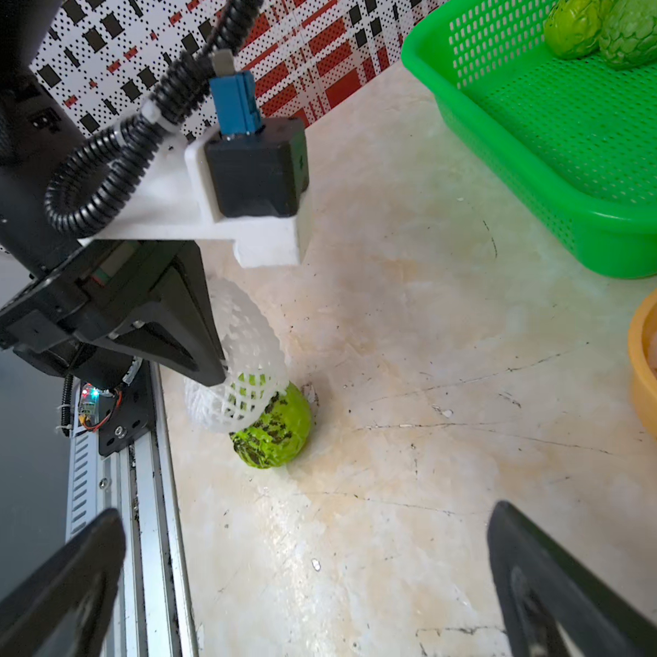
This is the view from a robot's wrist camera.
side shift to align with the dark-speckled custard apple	Left by 0.8 inches
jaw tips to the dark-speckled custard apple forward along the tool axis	6.0 inches
